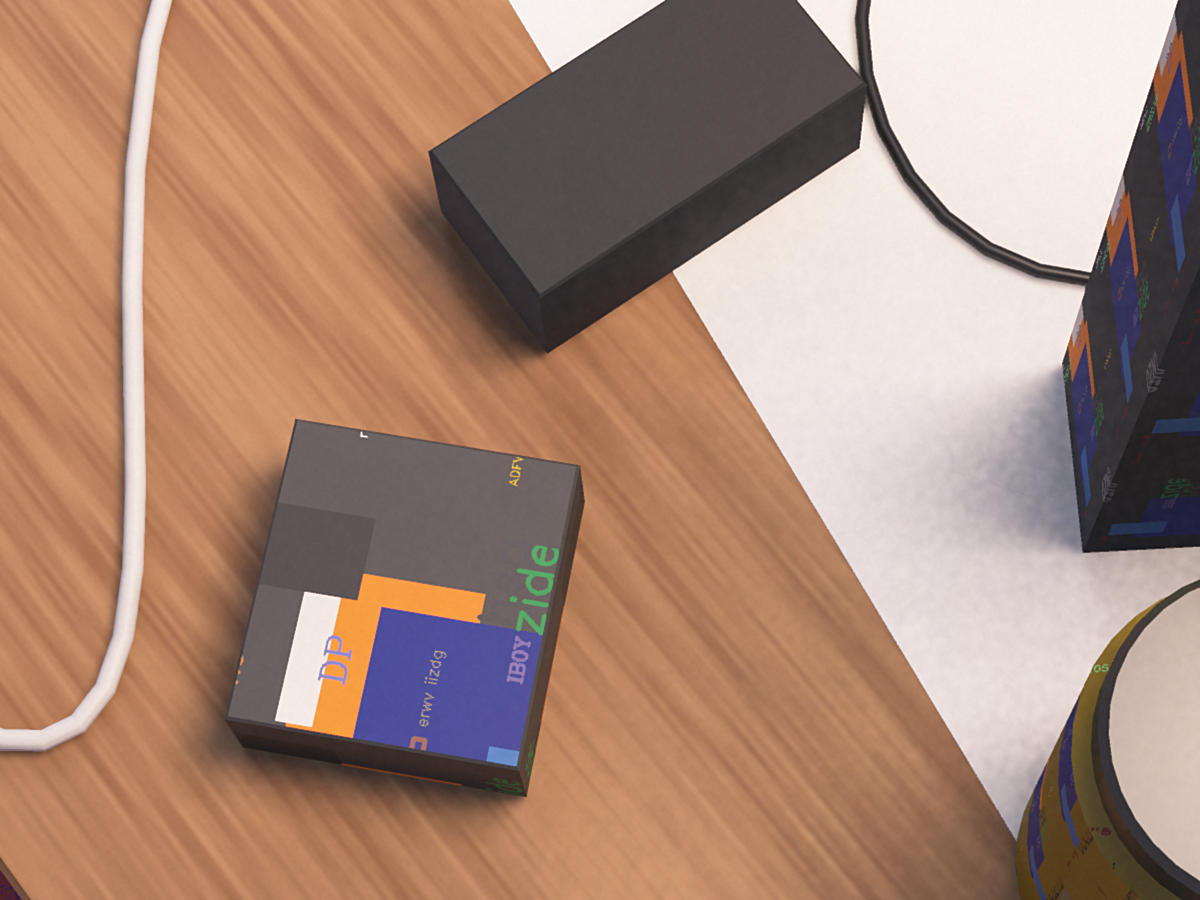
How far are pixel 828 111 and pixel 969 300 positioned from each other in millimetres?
65

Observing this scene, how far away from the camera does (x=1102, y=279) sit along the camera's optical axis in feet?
2.196

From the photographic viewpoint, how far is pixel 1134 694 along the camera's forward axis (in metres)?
0.569

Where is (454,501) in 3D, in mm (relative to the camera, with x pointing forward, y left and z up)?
(706, 36, -13)

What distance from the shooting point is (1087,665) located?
2.350 ft

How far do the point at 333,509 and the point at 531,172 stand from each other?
0.101 metres

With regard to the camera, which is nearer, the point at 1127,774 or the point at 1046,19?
the point at 1127,774

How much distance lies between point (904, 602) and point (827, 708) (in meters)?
0.034

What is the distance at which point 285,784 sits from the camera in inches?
28.12

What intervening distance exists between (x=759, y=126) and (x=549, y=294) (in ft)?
0.231

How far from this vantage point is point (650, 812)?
0.708 m

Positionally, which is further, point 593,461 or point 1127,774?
point 593,461

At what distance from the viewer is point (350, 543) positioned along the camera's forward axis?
2.307 feet

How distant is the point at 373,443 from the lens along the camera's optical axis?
712mm

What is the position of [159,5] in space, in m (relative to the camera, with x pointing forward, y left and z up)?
(0.785, 0.123, 0.124)

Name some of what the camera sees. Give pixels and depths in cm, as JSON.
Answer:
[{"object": "box", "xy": [408, 607], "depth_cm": 69.7}]

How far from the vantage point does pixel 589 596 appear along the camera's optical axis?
72.8cm

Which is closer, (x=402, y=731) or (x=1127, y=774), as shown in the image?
(x=1127, y=774)
